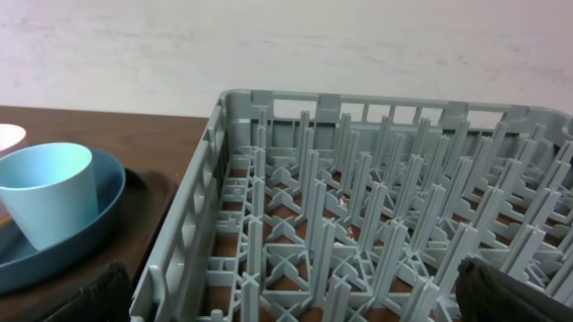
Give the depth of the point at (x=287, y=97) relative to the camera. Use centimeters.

Along the camera's viewing axis, the point at (x=287, y=97) is 31.7 cm out.

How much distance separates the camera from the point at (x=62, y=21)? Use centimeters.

The range from the camera to the point at (x=62, y=21) is 53.5 cm.

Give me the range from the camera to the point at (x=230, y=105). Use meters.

The point at (x=230, y=105) sits 0.309 m from the camera.

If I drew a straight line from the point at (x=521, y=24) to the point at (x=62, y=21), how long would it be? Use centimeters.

In the real scene, the point at (x=521, y=24) and the point at (x=62, y=21) are separated by 74.2 cm, point to point.

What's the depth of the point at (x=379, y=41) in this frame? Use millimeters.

The z-distance from the camera to the point at (x=379, y=41) is 546 mm.

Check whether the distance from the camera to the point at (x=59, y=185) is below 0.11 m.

No.

